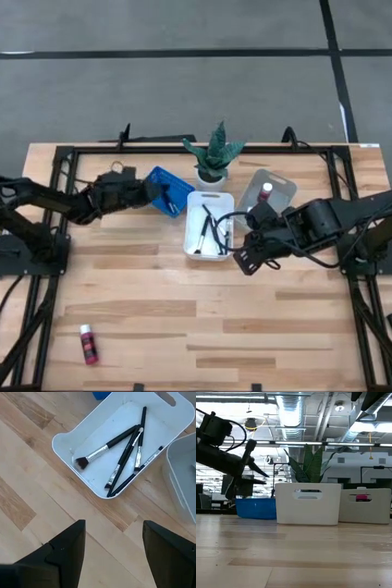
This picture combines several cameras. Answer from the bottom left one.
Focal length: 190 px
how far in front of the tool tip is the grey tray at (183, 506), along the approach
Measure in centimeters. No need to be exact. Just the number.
16

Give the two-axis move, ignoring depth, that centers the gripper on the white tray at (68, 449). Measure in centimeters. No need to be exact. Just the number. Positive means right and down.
[-6, -2]

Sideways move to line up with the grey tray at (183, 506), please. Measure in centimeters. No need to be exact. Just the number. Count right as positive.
+12

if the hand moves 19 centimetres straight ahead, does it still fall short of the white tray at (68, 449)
yes

